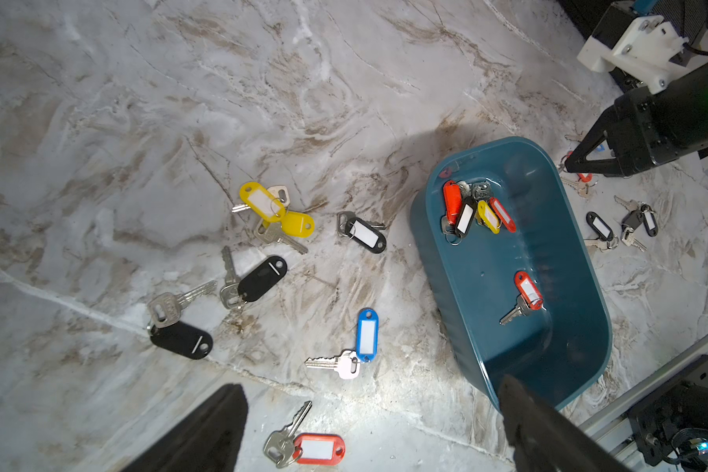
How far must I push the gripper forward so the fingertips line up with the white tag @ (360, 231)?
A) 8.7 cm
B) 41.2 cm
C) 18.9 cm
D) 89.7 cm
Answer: C
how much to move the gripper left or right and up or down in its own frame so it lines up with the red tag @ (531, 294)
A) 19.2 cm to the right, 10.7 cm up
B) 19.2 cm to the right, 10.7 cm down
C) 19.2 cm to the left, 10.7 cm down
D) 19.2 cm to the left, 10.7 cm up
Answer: B
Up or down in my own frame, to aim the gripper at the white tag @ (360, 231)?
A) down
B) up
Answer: A
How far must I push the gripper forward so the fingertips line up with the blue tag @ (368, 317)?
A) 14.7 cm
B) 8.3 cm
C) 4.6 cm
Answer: A
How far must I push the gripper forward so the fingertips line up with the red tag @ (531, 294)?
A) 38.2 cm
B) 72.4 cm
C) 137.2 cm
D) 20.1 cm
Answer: D
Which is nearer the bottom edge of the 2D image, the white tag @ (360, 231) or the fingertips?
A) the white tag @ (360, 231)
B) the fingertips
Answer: B
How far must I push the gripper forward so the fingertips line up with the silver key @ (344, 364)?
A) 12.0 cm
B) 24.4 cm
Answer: A
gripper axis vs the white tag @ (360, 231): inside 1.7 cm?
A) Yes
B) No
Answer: B
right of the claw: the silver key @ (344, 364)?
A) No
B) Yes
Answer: A
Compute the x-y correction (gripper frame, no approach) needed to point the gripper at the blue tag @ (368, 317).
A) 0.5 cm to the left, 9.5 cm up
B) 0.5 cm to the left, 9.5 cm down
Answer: B
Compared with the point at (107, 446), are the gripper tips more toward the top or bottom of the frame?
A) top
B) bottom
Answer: A
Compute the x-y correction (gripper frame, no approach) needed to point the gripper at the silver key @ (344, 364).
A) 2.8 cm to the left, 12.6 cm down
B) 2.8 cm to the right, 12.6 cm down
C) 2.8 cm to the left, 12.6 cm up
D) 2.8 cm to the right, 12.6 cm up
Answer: A
